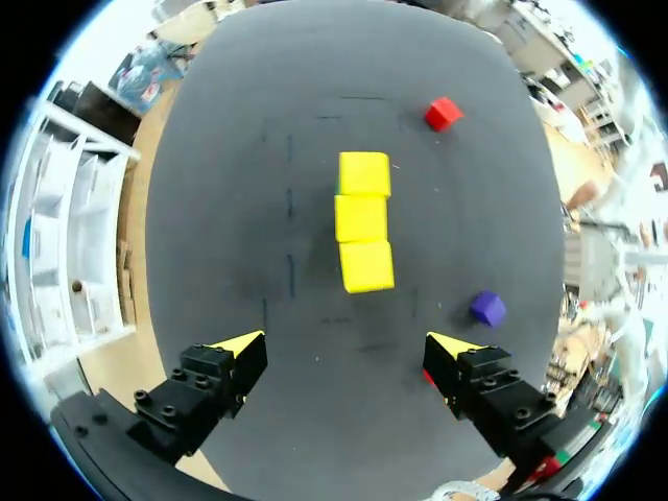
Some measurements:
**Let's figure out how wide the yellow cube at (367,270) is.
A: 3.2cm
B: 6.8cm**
A

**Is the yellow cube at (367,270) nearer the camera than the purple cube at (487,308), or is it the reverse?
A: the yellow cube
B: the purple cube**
A

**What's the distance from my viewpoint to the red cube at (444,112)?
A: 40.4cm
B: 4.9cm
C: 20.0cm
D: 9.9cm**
C

